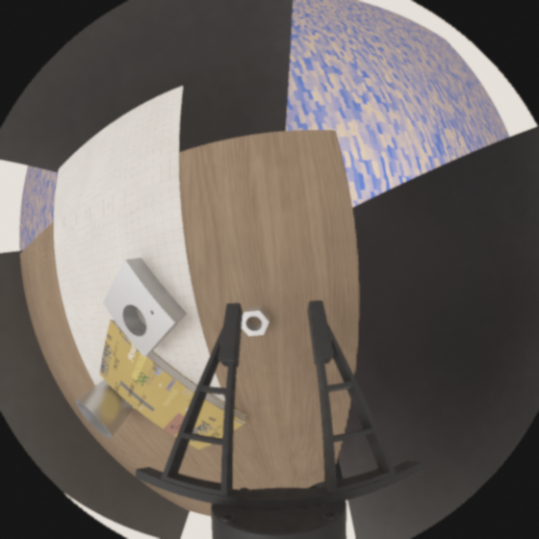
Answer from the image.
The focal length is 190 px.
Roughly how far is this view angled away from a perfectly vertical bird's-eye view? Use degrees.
~8°.

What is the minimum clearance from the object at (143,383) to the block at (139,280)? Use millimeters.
~10 mm.

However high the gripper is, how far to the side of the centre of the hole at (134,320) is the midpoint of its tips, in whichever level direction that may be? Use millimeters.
~162 mm.

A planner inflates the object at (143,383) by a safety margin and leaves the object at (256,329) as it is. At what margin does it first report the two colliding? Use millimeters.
~118 mm.

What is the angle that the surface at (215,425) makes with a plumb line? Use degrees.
~90°.

